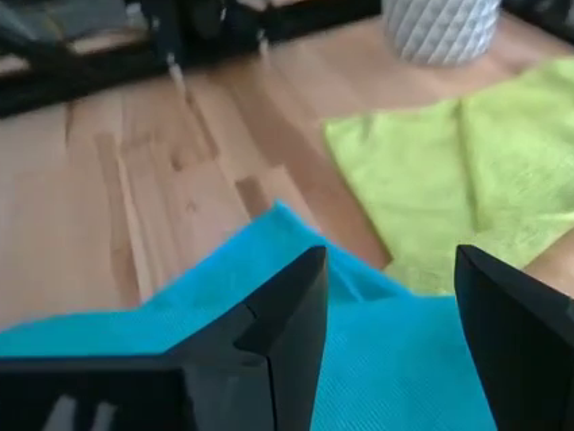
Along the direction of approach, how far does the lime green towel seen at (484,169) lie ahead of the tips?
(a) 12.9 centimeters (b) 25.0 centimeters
b
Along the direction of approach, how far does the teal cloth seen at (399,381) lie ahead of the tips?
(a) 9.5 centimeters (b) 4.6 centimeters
a
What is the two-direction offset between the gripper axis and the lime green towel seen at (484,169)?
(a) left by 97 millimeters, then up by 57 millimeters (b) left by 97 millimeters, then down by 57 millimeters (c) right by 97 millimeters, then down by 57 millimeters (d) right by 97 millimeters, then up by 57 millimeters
c
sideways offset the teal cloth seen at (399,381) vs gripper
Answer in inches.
right by 0.6 inches
